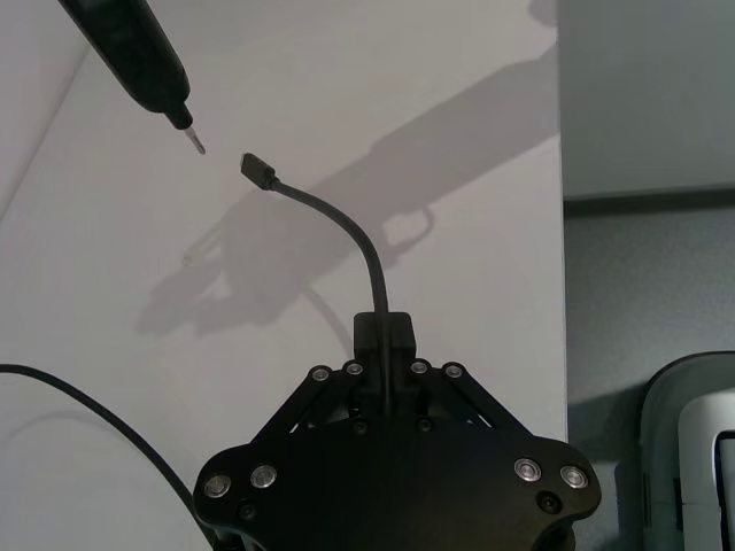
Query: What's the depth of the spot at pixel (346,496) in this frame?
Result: 3.8 in.
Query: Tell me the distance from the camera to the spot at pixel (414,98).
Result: 13.3 in.
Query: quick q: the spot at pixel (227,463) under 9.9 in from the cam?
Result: Yes.
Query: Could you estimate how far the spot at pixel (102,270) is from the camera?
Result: 13.5 in.
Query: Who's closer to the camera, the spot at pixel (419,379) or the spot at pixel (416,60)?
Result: The spot at pixel (419,379).
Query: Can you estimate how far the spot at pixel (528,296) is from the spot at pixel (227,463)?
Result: 6.9 in.
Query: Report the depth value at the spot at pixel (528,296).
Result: 9.2 in.
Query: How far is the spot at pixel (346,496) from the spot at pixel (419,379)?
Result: 2.3 in.
